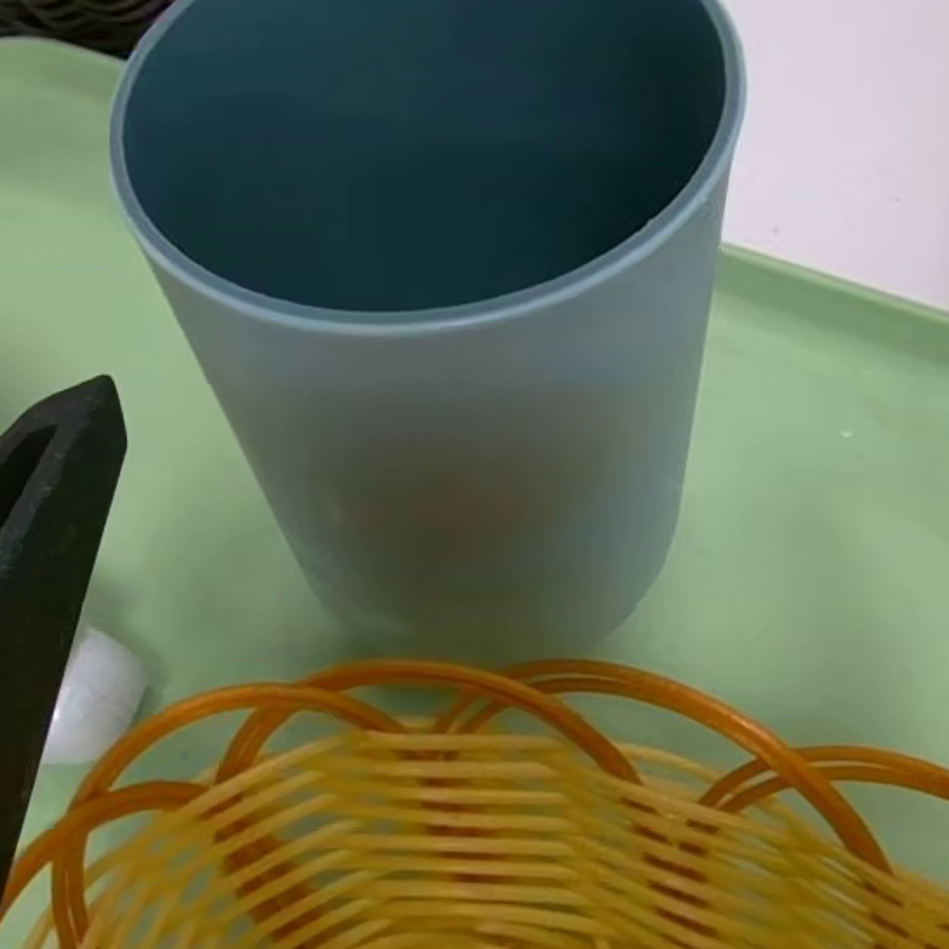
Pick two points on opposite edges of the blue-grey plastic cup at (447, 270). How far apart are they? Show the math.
Actual span ≈ 6.5 cm
Opposite edges: (125, 218), (708, 312)
Span in the image = √((708 − 125)² + (312 − 218)²) = 591 px
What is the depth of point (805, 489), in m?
0.212
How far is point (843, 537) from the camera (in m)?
0.206
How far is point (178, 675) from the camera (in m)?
0.205
